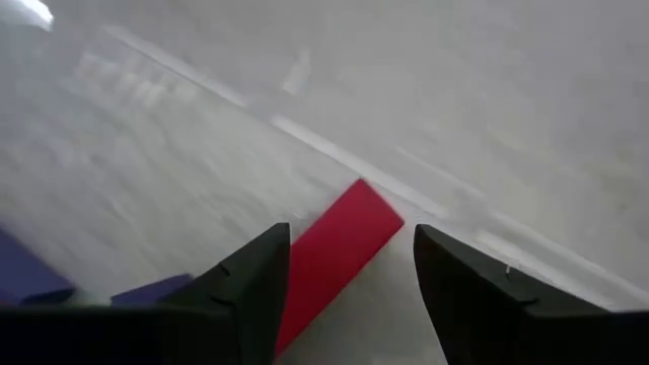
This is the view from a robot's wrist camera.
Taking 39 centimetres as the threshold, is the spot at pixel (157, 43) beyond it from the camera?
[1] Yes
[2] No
[2] No
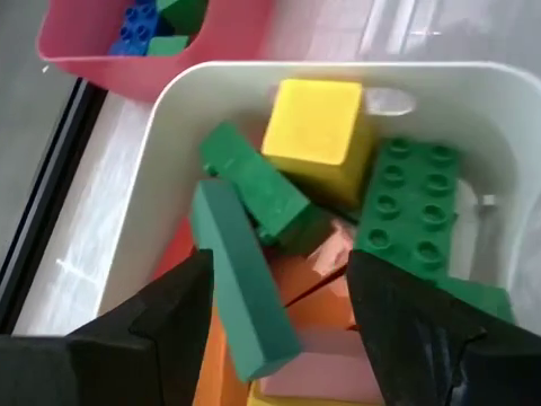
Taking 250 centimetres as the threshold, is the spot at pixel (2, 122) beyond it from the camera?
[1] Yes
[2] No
[2] No
